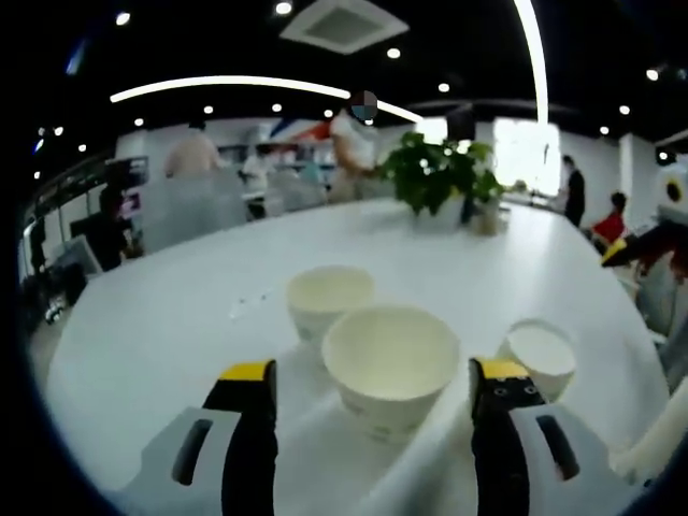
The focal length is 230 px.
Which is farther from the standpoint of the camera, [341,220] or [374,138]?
[374,138]

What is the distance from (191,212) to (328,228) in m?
0.537

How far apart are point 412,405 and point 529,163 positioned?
5.466 metres

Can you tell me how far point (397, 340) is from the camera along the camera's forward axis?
12.3 centimetres

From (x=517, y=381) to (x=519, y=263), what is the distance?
0.448 metres

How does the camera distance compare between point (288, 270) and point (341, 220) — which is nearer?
point (288, 270)

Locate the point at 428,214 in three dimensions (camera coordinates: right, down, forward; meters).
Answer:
(0.183, -0.152, 0.671)

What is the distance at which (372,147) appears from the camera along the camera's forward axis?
4.569 feet

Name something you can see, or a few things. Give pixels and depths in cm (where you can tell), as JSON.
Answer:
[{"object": "potted plant", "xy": [436, 173], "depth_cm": 55.5}, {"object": "bright window", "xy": [528, 151]}, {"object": "large white table", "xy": [161, 312]}]

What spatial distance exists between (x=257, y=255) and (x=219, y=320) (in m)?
0.259

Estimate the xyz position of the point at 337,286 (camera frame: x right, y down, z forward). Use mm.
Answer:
(-25, 17, 181)

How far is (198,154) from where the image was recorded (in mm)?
1414

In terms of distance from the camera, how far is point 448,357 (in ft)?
0.348

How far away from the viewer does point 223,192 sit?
2.408ft

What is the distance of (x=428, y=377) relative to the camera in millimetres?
97

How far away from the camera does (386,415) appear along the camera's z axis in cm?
9.1

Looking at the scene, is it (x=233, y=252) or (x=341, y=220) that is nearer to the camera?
(x=233, y=252)

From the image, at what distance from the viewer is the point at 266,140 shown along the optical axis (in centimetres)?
417.3
